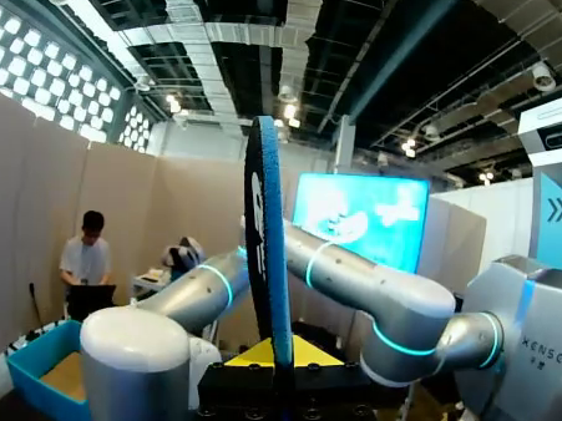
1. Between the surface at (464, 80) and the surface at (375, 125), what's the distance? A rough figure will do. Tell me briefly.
It comes to 9 ft.
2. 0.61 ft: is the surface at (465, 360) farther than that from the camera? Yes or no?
yes
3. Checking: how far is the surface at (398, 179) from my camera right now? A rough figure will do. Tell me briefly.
I'd say 5 ft.
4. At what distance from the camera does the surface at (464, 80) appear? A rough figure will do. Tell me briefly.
About 12 ft.
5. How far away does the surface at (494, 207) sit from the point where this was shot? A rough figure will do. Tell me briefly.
About 8 ft.
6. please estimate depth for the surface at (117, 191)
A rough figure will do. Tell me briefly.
Roughly 8 ft from the viewpoint.
